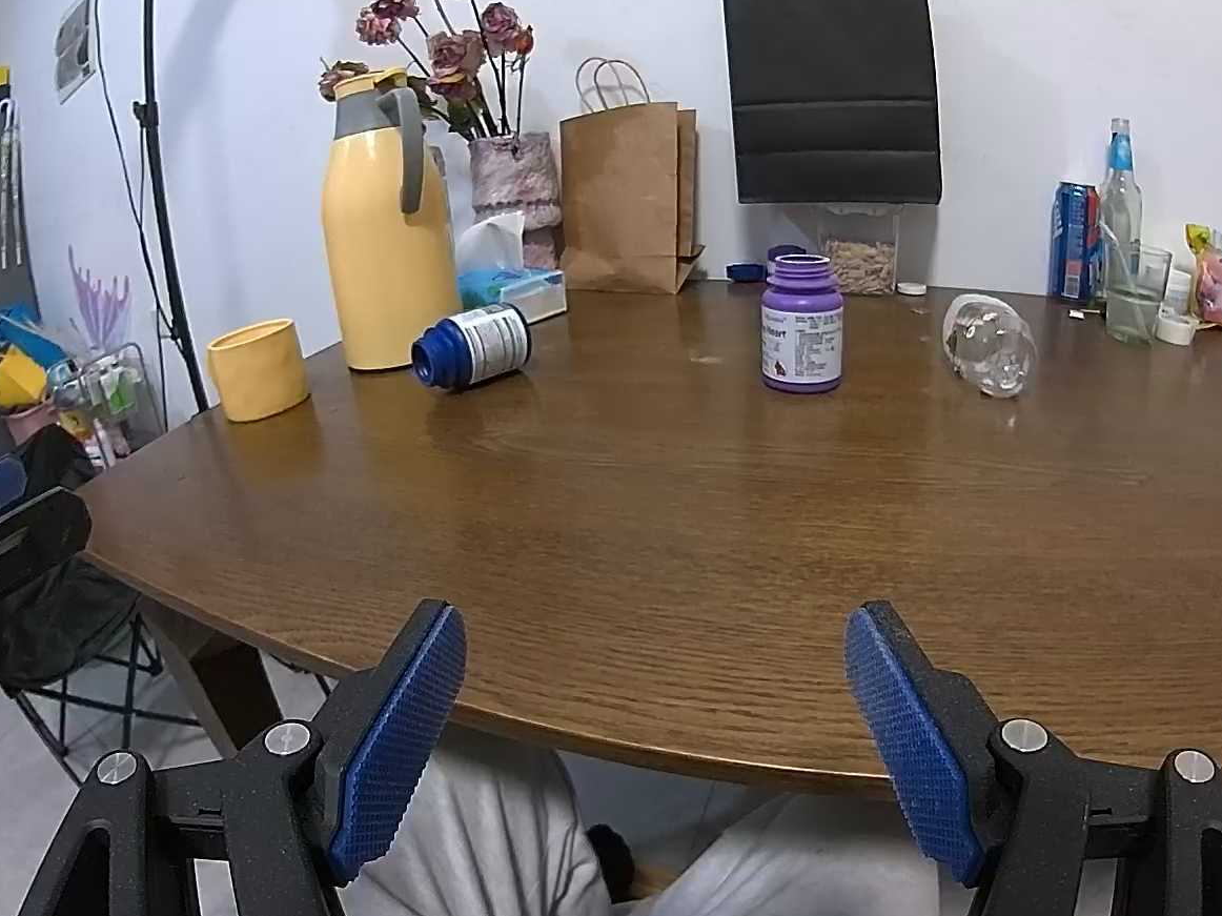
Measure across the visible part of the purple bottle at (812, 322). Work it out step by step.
True size ≈ 6.3 cm
Edge pixels: (760, 322), (843, 322)
Size in pixels = 843 - 760 = 83 px
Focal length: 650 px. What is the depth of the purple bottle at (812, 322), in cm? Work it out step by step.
Depth = focal length * true size / size in pixels = 650 * 6.3 / 83 = 49.3 cm
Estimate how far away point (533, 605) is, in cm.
27.7
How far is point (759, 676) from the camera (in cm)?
22.8
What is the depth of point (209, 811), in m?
0.058
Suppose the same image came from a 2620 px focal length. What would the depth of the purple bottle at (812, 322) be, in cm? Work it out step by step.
Depth = focal length * true size / size in pixels = 2620 * 6.3 / 83 = 198.9 cm
